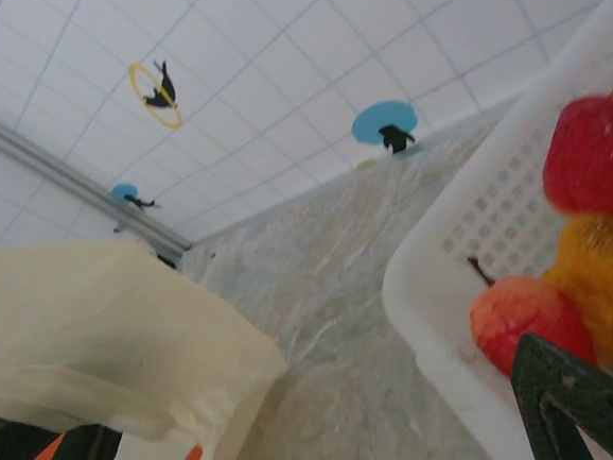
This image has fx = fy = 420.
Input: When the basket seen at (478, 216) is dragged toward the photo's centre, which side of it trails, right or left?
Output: right
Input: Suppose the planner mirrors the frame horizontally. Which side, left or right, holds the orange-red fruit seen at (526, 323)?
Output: left
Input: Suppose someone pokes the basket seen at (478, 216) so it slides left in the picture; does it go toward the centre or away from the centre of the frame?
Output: toward the centre
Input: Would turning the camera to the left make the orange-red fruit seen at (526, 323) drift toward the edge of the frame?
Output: yes
